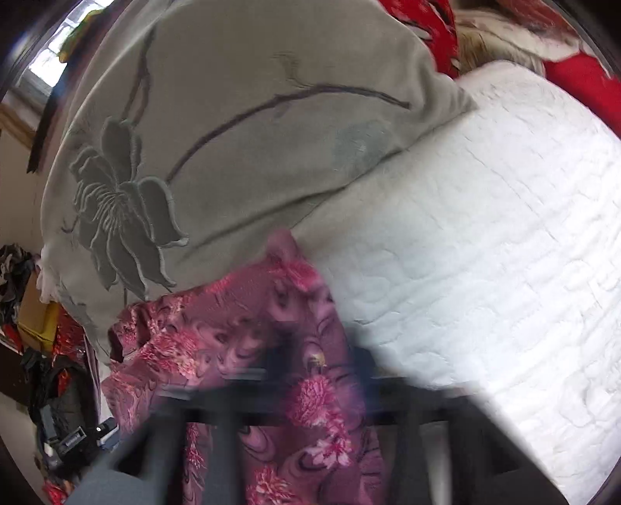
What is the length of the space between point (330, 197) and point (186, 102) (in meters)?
0.12

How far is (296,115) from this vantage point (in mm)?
118

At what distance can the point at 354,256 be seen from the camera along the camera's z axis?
0.469ft

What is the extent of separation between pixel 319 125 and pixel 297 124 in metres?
0.01

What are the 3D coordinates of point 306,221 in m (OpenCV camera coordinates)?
(-0.006, -0.033, 0.176)

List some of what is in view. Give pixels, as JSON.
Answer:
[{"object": "purple floral garment", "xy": [223, 330]}, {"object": "clutter", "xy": [39, 346]}]

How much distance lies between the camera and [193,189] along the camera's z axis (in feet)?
0.46

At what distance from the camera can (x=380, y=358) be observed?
0.361 feet

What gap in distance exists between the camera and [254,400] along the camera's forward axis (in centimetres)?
7.2

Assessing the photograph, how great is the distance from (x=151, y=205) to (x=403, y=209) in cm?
17.7

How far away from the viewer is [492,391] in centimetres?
7.3

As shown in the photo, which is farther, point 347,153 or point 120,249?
point 120,249

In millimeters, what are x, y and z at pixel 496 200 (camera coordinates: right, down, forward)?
(105, -38, 105)

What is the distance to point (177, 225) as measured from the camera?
0.15 meters

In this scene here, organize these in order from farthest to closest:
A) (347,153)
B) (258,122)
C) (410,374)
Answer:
(347,153)
(258,122)
(410,374)

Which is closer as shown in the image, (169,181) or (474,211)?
(474,211)

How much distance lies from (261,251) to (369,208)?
8.4 cm

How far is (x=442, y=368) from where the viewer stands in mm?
92
